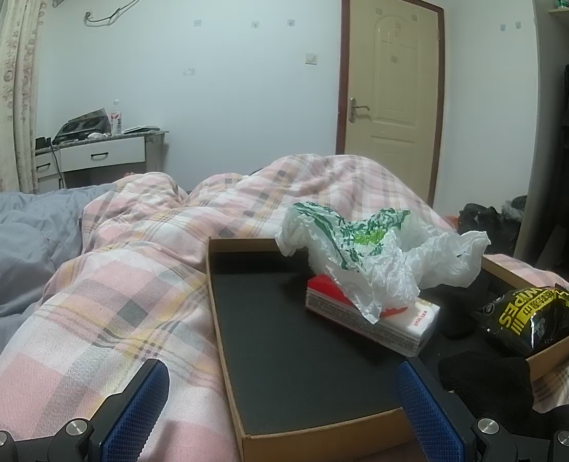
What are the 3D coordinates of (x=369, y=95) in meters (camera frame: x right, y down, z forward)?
(0.623, -1.024, 2.134)

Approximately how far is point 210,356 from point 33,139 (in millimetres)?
2038

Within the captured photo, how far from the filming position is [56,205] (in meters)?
0.519

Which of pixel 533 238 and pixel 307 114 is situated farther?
pixel 307 114

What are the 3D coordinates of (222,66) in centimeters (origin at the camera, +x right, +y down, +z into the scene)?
(-41.4, -113.9, 193.1)

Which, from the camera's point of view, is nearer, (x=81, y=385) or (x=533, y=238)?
(x=81, y=385)

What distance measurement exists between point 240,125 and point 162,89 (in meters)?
0.608

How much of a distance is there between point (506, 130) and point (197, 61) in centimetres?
206.8

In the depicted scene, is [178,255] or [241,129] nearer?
[178,255]

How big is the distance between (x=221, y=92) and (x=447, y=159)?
1778 millimetres

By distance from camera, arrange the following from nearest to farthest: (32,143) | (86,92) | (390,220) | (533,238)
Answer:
(390,220), (533,238), (32,143), (86,92)

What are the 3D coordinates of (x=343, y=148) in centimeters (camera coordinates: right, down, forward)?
(42.9, -60.9, 223.9)

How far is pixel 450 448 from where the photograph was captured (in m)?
0.057

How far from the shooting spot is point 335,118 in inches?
85.58

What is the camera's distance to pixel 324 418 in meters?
0.139

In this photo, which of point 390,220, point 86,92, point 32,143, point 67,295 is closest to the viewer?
point 67,295

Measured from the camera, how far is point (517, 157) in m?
1.520

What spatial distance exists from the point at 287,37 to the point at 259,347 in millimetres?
2264

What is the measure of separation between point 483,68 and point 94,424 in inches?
99.75

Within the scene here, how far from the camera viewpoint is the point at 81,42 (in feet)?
5.362

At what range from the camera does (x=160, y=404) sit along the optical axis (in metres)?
0.093

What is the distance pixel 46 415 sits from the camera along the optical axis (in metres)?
0.083

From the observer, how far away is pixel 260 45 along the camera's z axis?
192.0cm
